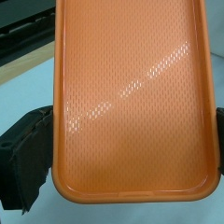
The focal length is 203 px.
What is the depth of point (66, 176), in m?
0.090
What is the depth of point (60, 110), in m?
0.093
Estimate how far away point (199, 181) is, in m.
0.088
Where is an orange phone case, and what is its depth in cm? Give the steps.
Location: (134, 93)
Endpoints: (54, 101), (213, 101)
Apparent size = 213 - 54 = 159 px
Real size ≈ 7.1 cm
Depth = focal length × real size / apparent size = 203 × 7.1 / 159 = 9.1 cm
